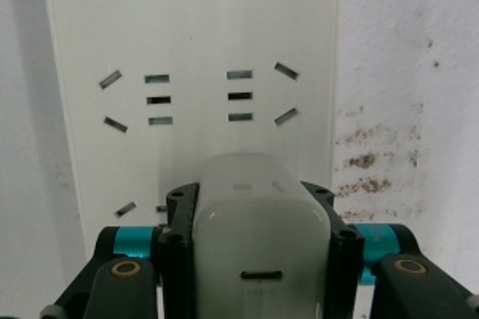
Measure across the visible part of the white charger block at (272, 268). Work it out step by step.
Physical size ≈ 2.8 cm
Edges: (195, 268), (324, 268)
Apparent size = 324 - 195 = 129 px
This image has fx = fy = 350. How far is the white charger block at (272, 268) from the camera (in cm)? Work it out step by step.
Depth = focal length * physical size / apparent size = 350 * 2.8 / 129 = 7.6 cm
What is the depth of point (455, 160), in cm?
14.2
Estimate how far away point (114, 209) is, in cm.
11.7
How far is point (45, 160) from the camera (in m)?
0.14
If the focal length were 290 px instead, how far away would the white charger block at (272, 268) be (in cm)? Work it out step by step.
Depth = focal length * physical size / apparent size = 290 * 2.8 / 129 = 6.3 cm
